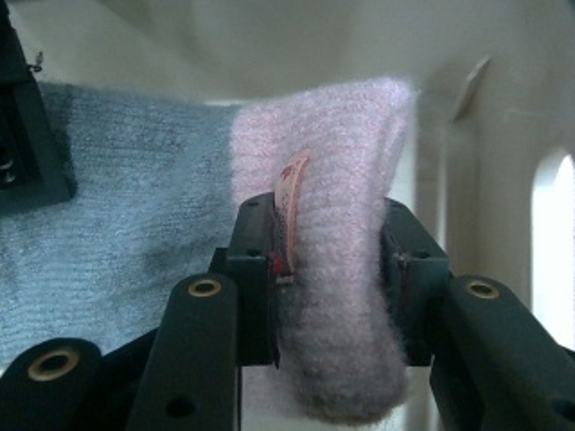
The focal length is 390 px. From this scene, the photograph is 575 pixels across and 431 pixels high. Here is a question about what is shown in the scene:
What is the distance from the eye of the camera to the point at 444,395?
0.07 metres

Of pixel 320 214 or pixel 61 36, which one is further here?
pixel 61 36

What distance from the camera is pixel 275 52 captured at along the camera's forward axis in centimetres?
19.2

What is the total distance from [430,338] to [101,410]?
2.29 inches

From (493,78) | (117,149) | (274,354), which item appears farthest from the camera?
(493,78)

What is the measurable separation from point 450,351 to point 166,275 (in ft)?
0.30

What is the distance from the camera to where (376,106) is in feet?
0.34

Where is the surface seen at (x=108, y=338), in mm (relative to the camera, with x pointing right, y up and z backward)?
(-59, -41, -127)

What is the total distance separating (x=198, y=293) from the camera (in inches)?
2.74

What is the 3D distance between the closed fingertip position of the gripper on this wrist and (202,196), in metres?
0.04

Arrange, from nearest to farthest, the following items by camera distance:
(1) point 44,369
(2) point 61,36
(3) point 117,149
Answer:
(1) point 44,369, (3) point 117,149, (2) point 61,36

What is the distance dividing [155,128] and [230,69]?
0.286 ft

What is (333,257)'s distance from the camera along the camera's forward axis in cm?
8.5

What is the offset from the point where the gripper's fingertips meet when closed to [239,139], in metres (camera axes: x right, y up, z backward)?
(-0.025, 0.033, -0.019)

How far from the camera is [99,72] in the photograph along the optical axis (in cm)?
22.1

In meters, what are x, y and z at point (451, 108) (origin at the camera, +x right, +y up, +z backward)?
(0.070, 0.046, -0.167)

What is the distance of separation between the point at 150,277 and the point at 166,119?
0.172 ft

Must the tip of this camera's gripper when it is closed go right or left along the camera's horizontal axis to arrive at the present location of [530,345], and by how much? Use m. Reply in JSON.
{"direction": "right", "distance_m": 0.027}

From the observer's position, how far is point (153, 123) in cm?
12.5

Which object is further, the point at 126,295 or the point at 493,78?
the point at 493,78

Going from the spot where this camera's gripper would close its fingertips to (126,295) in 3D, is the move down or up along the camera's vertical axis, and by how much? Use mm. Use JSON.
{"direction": "down", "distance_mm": 18}

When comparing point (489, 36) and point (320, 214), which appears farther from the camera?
point (489, 36)

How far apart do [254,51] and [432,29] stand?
0.275 feet

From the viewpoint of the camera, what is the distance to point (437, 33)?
0.564 ft

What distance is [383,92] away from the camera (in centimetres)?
10.5

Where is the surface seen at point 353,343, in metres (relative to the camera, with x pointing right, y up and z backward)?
(0.014, -0.027, -0.081)

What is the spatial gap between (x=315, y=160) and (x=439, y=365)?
0.05 m
